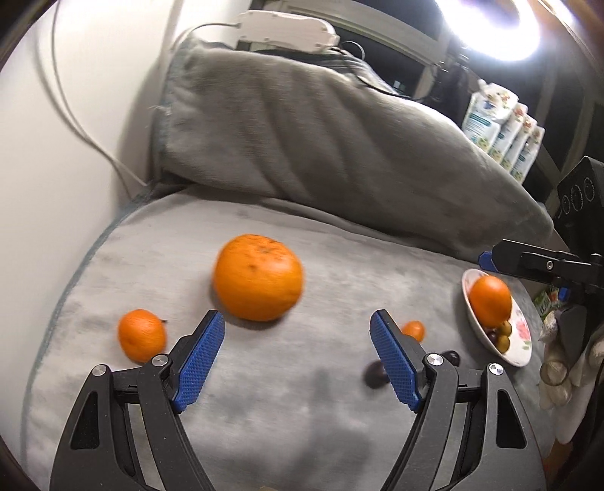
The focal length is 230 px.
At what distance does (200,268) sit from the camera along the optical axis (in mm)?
202

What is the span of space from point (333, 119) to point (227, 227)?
6.75 inches

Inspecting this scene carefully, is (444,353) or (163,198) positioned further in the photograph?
(163,198)

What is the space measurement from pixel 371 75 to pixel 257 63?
0.442ft

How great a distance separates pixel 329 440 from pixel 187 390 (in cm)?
11.4

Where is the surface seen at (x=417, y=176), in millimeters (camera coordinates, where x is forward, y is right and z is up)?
(261, 155, 97)

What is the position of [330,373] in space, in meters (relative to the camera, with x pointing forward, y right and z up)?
(0.163, 0.026, -0.095)

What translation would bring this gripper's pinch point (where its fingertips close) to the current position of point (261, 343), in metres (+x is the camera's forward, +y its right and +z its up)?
(0.037, -0.027, -0.036)

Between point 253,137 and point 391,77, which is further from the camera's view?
point 391,77

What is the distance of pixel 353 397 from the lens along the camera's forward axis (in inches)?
5.89

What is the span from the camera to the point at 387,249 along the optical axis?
31.3cm

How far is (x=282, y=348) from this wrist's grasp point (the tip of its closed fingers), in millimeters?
57

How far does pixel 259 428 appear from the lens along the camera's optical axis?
0.12 m

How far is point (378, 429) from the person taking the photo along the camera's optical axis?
130mm

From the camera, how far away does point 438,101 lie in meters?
0.30

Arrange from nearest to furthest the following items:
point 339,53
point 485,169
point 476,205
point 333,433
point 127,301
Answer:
point 333,433, point 127,301, point 339,53, point 485,169, point 476,205

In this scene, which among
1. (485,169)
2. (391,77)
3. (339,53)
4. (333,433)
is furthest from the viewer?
(391,77)

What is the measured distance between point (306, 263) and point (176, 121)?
213mm

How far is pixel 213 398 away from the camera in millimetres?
123

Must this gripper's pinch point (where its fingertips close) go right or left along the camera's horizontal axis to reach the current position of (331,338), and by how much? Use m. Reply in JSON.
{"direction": "right", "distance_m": 0.029}

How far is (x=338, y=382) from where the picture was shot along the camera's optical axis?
15.8 centimetres

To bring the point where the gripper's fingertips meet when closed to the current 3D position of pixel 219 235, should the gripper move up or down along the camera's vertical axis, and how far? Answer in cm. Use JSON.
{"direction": "up", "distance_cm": 5.2}

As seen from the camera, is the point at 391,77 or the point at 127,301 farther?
the point at 391,77

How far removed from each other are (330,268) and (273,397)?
0.491 ft

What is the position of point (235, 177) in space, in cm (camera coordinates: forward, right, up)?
(26.9, -7.7, 9.1)

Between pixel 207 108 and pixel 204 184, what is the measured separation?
3.72 inches

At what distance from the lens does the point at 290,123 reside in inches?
9.29
